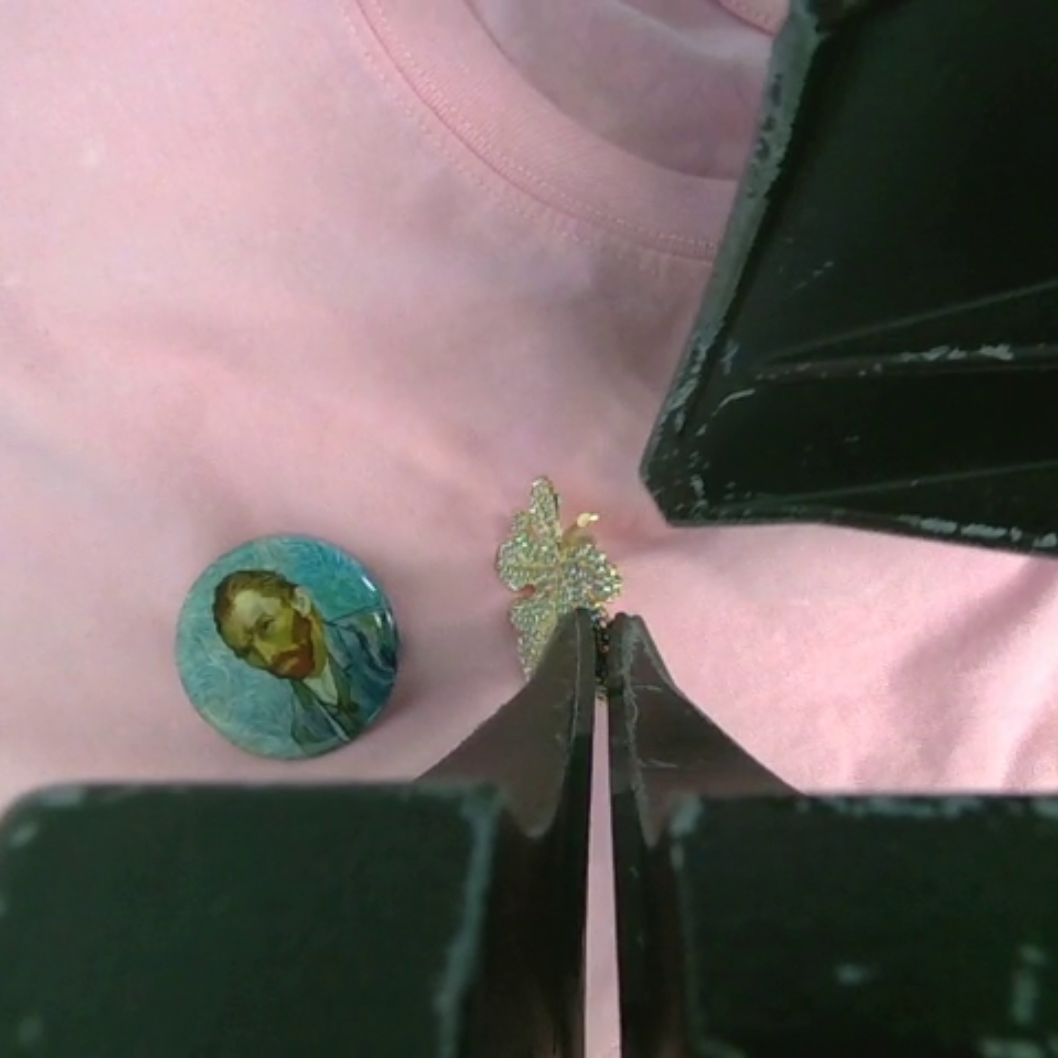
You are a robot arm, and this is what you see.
If the round portrait badge were shoved to the left across the picture, would it head toward the middle or the edge?
(1) the middle
(2) the edge
2
Which vertical edge of the frame is the closest one to the round portrait badge, left or right?
(1) left
(2) right
1
